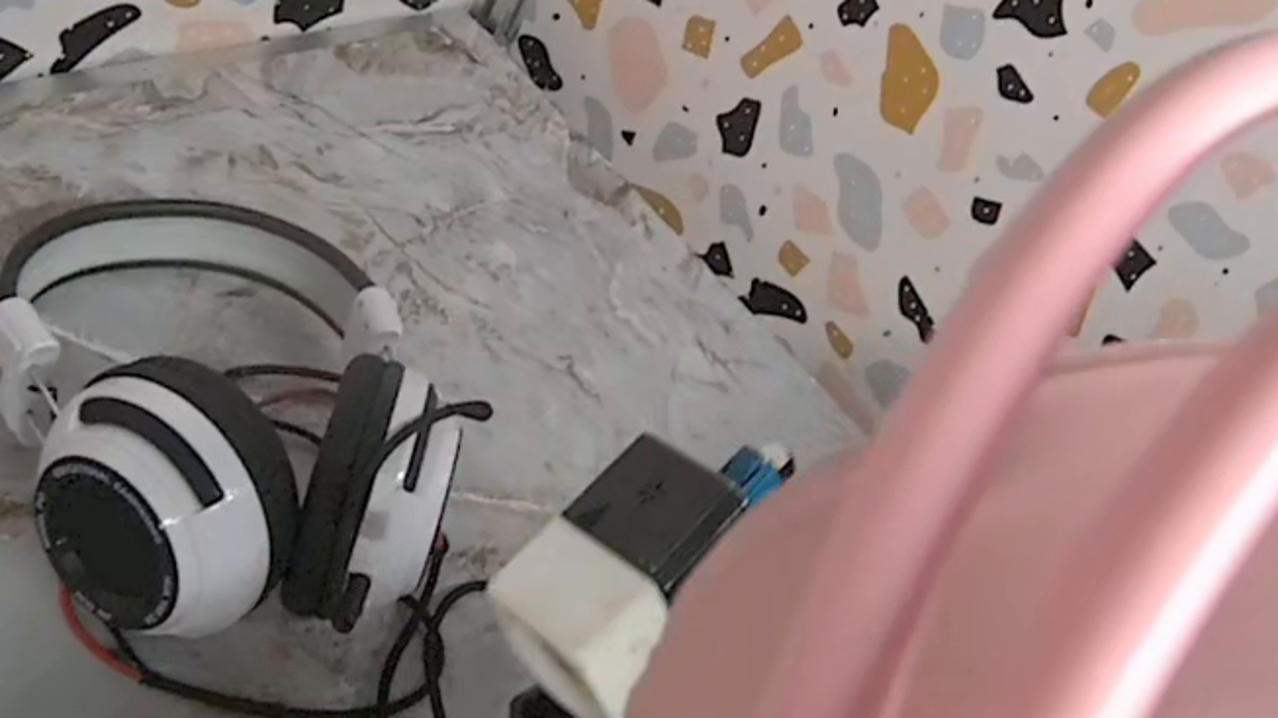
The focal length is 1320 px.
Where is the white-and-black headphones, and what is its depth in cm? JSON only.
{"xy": [186, 525], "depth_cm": 46.2}
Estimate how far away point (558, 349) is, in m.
0.743
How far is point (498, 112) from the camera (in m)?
0.862
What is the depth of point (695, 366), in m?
0.793
